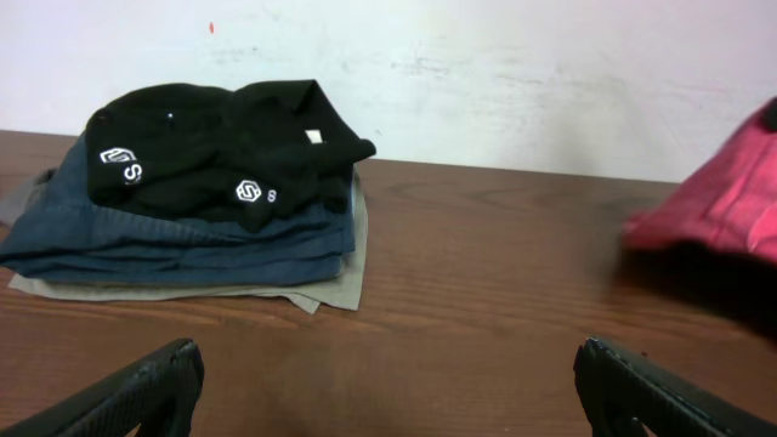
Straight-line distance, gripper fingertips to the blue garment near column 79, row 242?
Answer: 294 mm
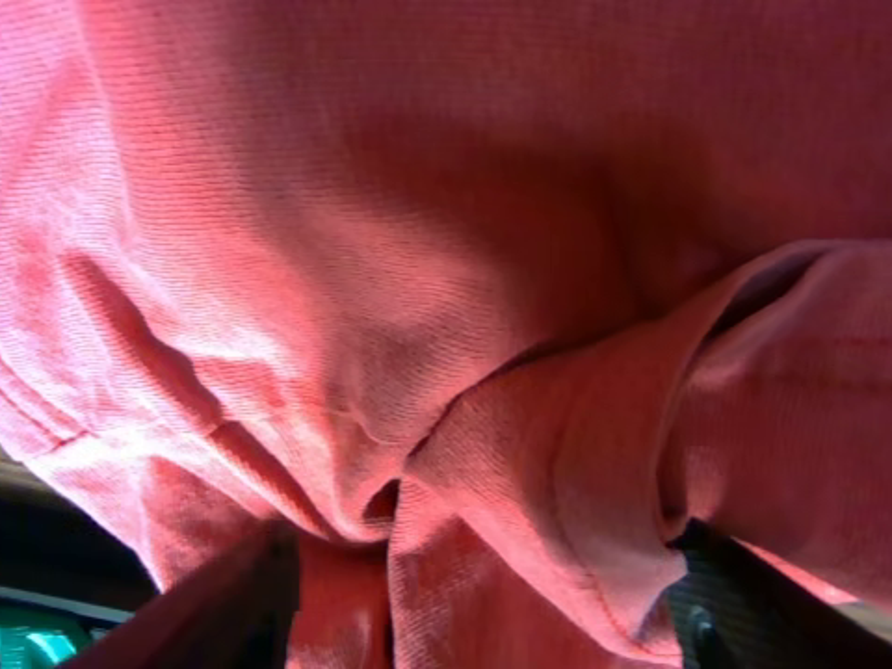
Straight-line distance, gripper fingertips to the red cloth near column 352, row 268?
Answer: 48 mm
